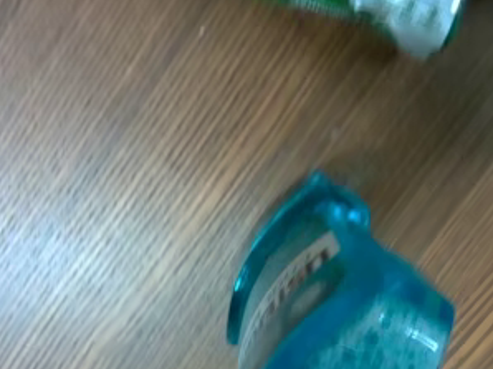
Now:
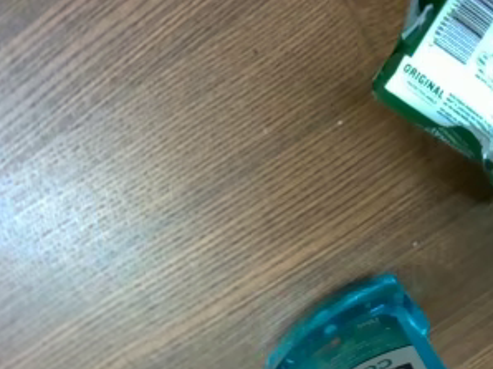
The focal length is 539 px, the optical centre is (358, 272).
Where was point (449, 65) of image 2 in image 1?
out of view
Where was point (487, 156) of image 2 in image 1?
[359, 6]
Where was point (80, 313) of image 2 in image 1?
[34, 319]
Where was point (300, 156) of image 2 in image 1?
[175, 83]
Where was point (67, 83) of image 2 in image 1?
out of view
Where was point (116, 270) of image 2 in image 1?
[48, 266]
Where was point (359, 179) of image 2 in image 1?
[247, 84]
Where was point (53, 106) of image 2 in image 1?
out of view
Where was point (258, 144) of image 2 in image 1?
[128, 86]
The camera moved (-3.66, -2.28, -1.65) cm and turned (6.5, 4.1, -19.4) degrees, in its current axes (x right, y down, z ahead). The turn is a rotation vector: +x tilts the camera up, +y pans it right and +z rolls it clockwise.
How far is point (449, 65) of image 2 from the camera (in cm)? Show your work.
Match in image 1: out of view, so can't triangulate
Depth ≈ 19.4 cm
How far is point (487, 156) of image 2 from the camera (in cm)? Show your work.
Match in image 1: (359, 6)
Lens distortion: small
Corrected for the turn = (359, 6) rotated by (-6.5, -4.1, 19.4) degrees = (396, 86)
Shift in x = 396 − 487 = -91 px
Pixels from centre = 396 − 358 = 38 px
Depth = (focal length × move right − pixels from centre × move ahead) ÷ shift = (539 × (-3.66) − 38 × (-1.65)) ÷ (-91) = (-1972.74 − (-62.7)) ÷ (-91) = -1910.04 ÷ (-91) = 21.0 cm
